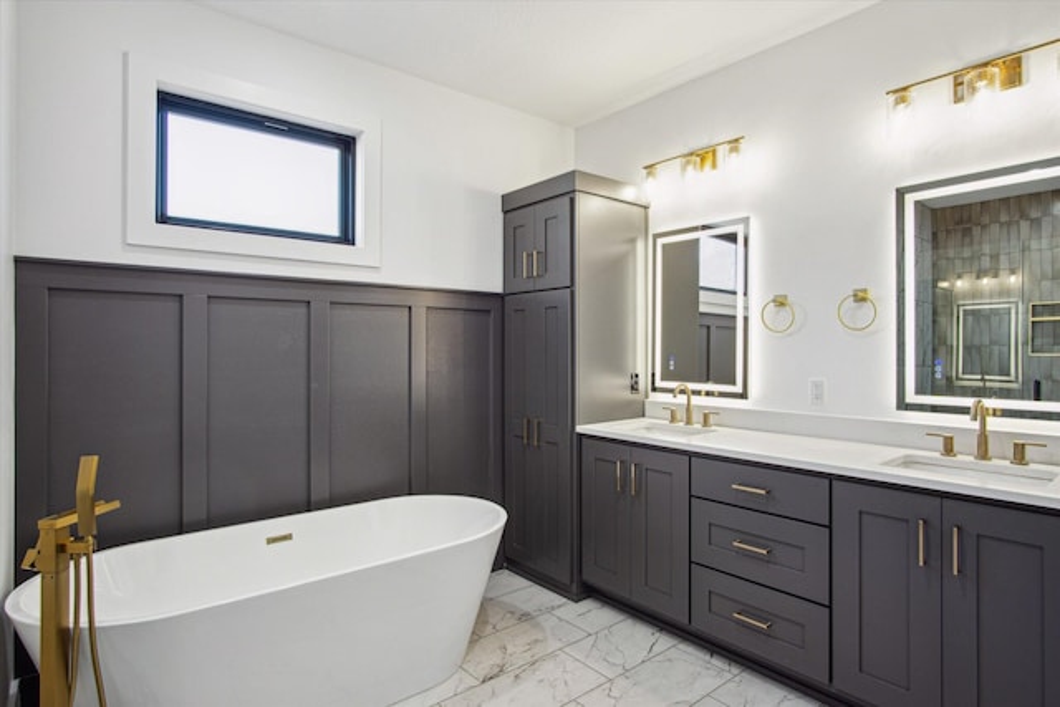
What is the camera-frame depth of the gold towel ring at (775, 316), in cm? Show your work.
Edge pixels: (777, 294), (777, 334)
Physical span across the view ≈ 19.6 cm
Span in the image = 334 - 294 = 40 px
Focal length ≈ 570 px
Depth = focal length * physical span / span in the image = 570 * 19.6 / 40 = 279.3 cm
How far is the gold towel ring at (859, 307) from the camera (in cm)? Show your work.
Edge pixels: (859, 288), (859, 332)
Physical span across the view ≈ 19.7 cm
Span in the image = 332 - 288 = 44 px
Depth = focal length * physical span / span in the image = 570 * 19.7 / 44 = 255.2 cm
